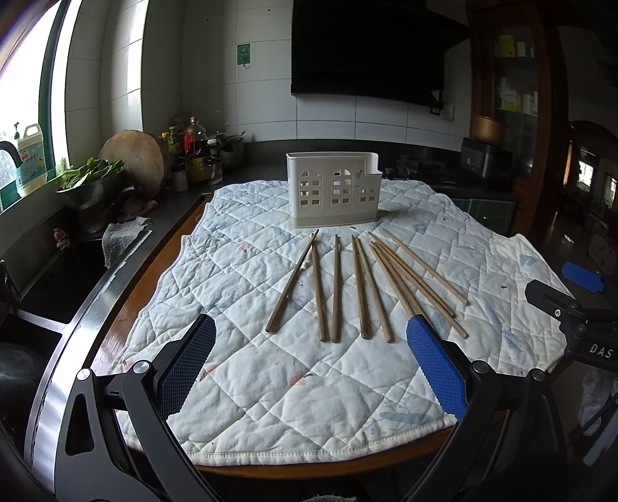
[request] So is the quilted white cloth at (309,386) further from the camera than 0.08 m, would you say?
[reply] Yes.
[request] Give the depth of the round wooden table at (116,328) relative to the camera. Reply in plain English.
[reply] I'd estimate 0.241 m.
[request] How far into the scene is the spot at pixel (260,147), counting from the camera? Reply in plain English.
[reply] It's 1.178 m away.
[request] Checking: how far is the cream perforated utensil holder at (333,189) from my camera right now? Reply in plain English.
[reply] I'd estimate 0.444 m.
